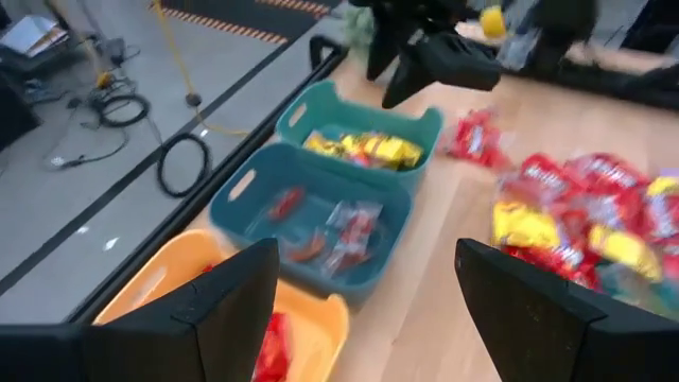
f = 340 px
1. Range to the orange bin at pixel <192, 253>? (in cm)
36.7 centimeters
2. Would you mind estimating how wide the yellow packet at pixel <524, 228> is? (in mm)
73 millimeters
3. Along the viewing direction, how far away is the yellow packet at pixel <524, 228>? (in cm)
41.1 centimeters
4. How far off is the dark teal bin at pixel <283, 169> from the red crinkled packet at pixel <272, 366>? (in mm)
237 millimeters
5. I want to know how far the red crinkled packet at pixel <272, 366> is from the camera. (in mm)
329 millimeters
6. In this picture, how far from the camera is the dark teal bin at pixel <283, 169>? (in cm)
45.8 centimeters
